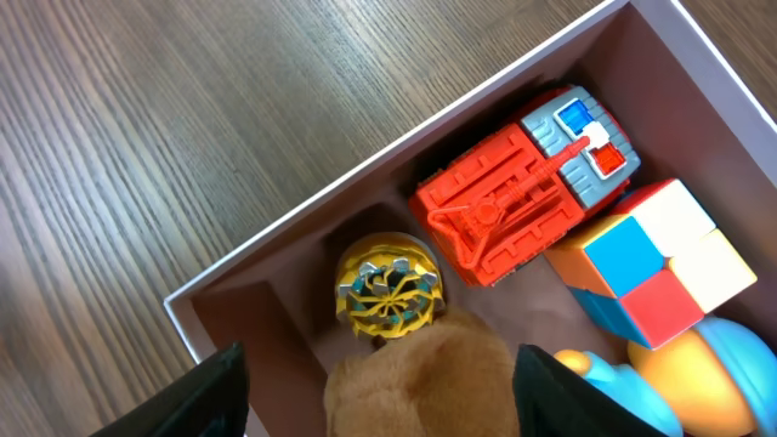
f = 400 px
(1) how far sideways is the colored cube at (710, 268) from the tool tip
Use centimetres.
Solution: 12.8 to the right
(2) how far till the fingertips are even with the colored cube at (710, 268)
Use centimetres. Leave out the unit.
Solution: 6.1
